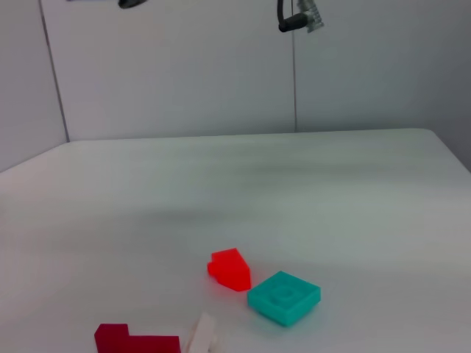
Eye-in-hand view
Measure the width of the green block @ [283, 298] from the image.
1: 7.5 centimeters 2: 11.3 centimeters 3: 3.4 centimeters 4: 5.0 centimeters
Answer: 3: 3.4 centimeters
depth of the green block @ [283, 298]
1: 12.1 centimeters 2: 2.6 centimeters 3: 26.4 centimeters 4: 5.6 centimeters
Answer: 3: 26.4 centimeters
